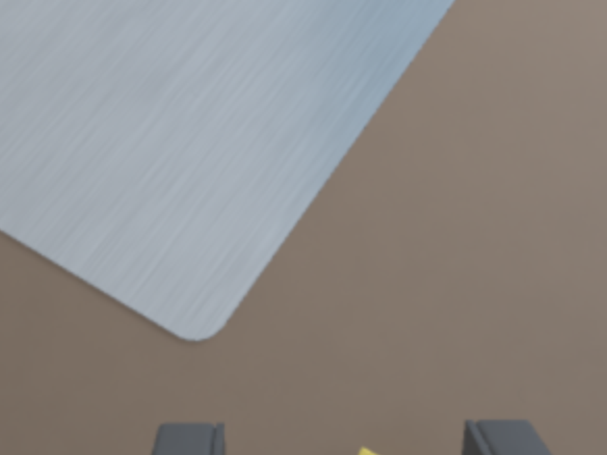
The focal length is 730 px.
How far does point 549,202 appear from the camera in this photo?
0.329m

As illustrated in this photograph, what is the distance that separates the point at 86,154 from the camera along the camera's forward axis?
36.1cm

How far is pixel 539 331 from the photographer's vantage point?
299 millimetres

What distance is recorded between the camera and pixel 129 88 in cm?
37.9

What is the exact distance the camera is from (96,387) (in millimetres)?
300

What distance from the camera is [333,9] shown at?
39.5cm

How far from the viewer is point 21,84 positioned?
15.23 inches

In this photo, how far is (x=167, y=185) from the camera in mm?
348

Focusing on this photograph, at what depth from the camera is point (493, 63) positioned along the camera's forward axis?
0.370 m
